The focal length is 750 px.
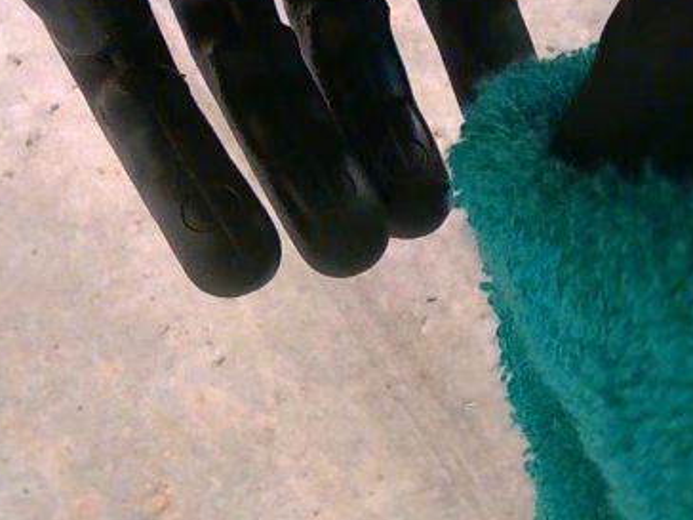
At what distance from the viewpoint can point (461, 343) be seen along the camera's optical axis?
2.506 ft

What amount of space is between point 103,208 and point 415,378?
13.74 inches

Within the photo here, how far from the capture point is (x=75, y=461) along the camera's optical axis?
700 mm

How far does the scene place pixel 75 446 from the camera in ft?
2.307

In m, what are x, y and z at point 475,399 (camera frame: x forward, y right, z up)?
(0.751, 0.132, -0.142)

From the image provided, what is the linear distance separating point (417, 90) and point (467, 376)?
1.042 ft

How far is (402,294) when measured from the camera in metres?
0.769

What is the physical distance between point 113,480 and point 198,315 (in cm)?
16.9

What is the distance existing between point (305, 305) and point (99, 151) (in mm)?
255

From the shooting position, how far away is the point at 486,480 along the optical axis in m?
0.732

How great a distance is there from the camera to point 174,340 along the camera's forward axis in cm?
73.5

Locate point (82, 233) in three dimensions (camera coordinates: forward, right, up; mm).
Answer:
(751, -251, 25)

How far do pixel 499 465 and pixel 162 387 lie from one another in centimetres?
33.8

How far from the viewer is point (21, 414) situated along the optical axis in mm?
706

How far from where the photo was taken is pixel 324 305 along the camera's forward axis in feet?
2.489

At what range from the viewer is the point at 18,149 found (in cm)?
76.4

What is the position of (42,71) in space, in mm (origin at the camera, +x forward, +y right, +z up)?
(788, -301, 189)
